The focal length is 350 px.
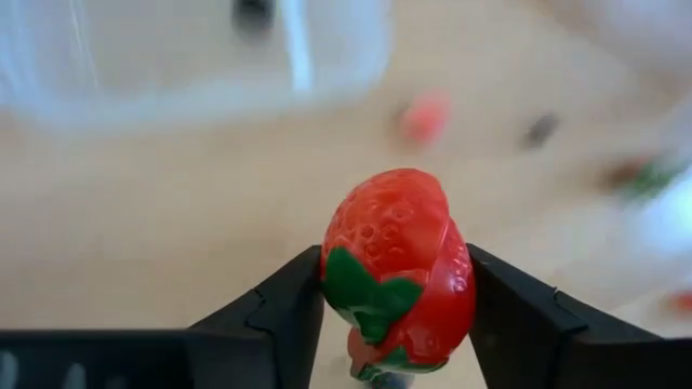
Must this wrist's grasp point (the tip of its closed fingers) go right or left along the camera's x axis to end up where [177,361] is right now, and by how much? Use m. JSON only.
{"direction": "left", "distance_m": 0.028}

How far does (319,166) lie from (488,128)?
0.458 feet

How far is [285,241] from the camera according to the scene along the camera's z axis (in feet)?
0.718

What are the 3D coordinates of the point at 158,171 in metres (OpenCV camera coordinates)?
(-0.110, -0.015, 0.200)

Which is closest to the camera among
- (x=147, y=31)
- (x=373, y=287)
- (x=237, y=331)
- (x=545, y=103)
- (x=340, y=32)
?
(x=237, y=331)

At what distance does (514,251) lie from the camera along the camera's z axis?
0.886 feet

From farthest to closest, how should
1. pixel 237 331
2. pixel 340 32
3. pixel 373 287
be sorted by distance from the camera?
1. pixel 340 32
2. pixel 373 287
3. pixel 237 331

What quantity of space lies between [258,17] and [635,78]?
34.9 cm

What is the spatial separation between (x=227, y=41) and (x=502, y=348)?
224 mm

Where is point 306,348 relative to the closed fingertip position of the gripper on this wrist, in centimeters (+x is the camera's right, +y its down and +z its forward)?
(-2.0, 1.7, -2.7)

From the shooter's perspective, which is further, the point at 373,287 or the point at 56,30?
the point at 56,30

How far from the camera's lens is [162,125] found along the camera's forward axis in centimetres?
20.3

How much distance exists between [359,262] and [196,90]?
0.585 ft

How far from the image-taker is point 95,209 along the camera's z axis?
189mm

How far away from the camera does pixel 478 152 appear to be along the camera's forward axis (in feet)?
0.881

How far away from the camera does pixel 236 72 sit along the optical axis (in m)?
0.218

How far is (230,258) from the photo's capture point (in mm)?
208

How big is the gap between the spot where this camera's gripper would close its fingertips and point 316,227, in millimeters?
120

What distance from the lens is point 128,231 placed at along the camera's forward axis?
19.3cm

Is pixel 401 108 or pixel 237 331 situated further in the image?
pixel 401 108

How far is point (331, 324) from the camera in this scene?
0.729 feet

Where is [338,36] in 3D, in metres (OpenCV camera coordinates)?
(-0.007, -0.113, 0.243)

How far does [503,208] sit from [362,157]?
12.0 cm

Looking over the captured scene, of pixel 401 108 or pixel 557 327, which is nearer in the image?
pixel 557 327

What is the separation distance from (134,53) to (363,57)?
14.3 cm

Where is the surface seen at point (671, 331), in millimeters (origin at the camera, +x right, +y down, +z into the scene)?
(284, 117, 306)

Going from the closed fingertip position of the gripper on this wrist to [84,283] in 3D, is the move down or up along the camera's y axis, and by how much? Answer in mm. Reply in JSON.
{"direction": "down", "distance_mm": 26}
